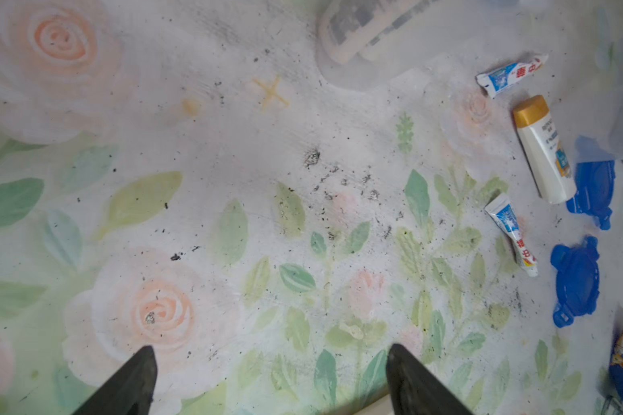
Please estimate the fingertips' distance from the loose bottle near <544, 150>. In m, please. Answer in a sentence.
Answer:
The loose bottle near <544, 150> lies roughly 0.392 meters from the fingertips.
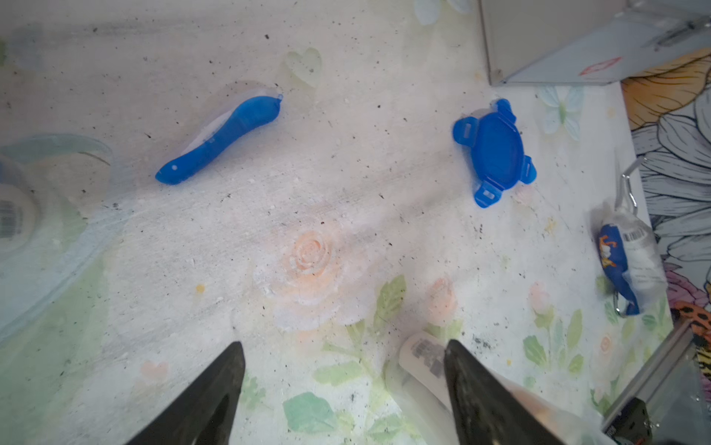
Please estimate the fingertips' distance from the blue toothbrush near <219, 138>. In m, please. Answer in a sentence.
Answer:
The blue toothbrush near <219, 138> lies roughly 0.168 meters from the fingertips.
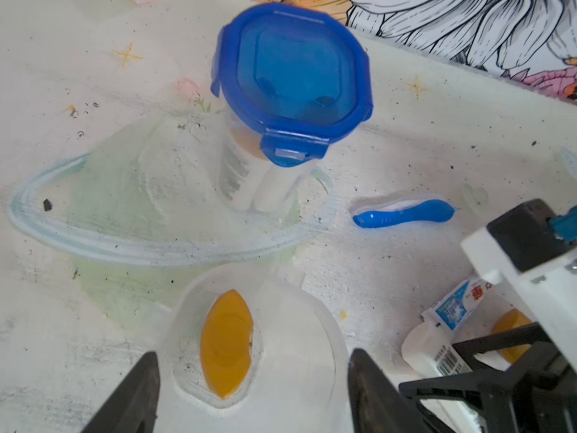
Please estimate the fingertips' distance from the lidded cup near <293, 82>. In m, please. Answer in a sentence.
Answer:
The lidded cup near <293, 82> lies roughly 0.128 meters from the fingertips.
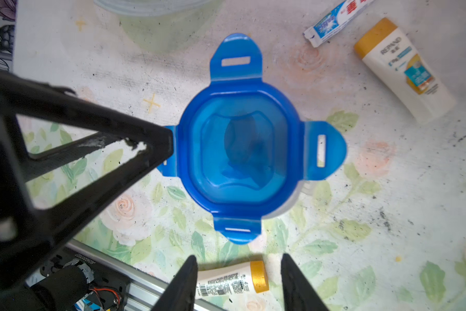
Please estimate the fingertips' distance from the toothpaste tube near <336, 21>. In m, please. Answer in a sentence.
Answer:
The toothpaste tube near <336, 21> lies roughly 0.276 meters from the fingertips.
